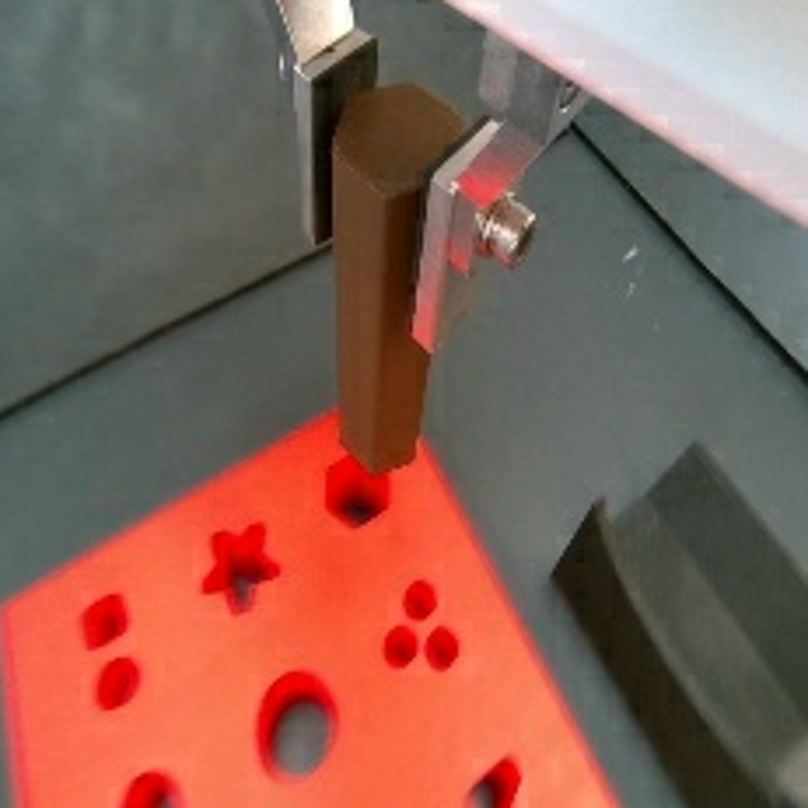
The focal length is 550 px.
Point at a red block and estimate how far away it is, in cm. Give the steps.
Location: (166, 662)
Edges: (1, 615), (512, 615)
Span in the image = 512 − 1 = 511 px
Real span ≈ 25.8 cm
Depth = focal length × real span / span in the image = 550 × 25.8 / 511 = 27.8 cm
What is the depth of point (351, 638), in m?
0.27
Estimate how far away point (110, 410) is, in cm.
38.9
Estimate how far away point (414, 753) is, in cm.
24.7
